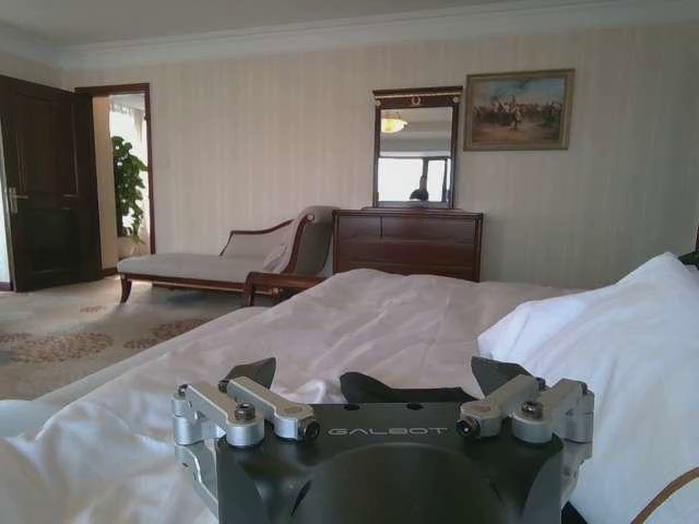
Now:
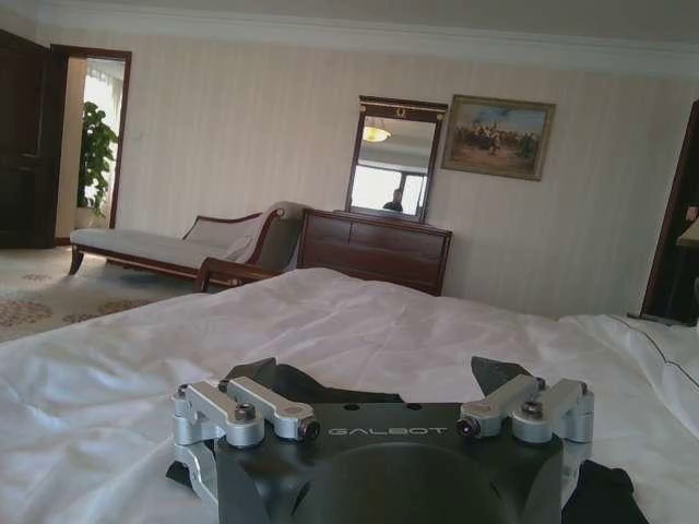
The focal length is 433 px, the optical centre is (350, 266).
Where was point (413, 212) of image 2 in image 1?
[441, 198]
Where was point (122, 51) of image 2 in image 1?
[140, 84]
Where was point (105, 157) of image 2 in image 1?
[137, 186]
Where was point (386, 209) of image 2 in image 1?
[413, 199]
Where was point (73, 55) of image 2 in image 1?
[96, 94]
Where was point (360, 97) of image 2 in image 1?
[374, 92]
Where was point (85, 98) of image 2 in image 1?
[112, 133]
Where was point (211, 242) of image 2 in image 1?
[248, 255]
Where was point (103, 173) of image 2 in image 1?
[137, 201]
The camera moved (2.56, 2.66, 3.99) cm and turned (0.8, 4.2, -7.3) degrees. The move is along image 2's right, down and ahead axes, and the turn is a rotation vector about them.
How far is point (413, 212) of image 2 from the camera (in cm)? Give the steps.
In image 1: (441, 198)
Lens distortion: small
With the camera's turn undone = (441, 198) rotated by (-0.8, -4.2, 7.3) degrees = (416, 215)
Shift in x = 416 - 413 = 3 px, too small to triangulate
Depth by eye ~ 349.8 cm
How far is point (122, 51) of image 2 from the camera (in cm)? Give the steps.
In image 1: (140, 84)
Lens distortion: small
With the camera's turn undone = (140, 84) rotated by (-0.8, -4.2, 7.3) degrees = (127, 56)
Shift in x = 127 - 122 = 5 px, too small to triangulate
Depth by eye ~ 389.4 cm
